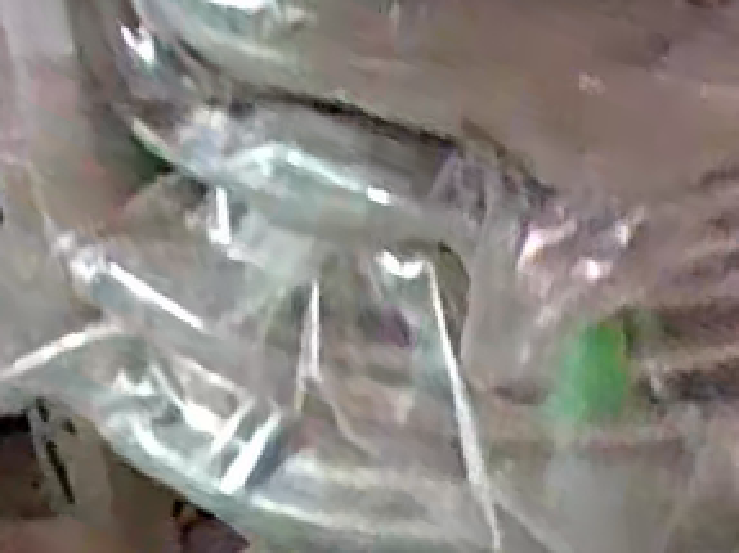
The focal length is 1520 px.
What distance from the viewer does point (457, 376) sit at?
389mm

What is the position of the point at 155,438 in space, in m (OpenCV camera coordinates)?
(-0.060, 0.047, 0.456)

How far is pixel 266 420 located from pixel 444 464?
2.45 inches

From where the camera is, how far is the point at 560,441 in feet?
1.240

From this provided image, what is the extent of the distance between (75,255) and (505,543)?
0.177 metres

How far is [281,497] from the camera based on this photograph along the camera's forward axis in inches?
16.68

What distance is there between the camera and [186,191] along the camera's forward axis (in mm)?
501

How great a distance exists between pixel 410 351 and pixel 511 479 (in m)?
0.049

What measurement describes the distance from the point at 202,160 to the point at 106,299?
5.4cm

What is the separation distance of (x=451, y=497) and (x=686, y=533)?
0.061m

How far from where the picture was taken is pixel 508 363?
1.228 ft

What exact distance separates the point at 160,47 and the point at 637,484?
208mm

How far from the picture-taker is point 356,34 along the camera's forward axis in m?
0.394

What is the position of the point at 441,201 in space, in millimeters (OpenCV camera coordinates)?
(19, -19, 397)

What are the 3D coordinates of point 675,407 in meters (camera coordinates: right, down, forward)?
(0.078, 0.033, 0.381)

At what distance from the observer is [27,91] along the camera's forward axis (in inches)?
20.62

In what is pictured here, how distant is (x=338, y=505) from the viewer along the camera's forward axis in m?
0.408

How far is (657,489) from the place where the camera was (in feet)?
1.207
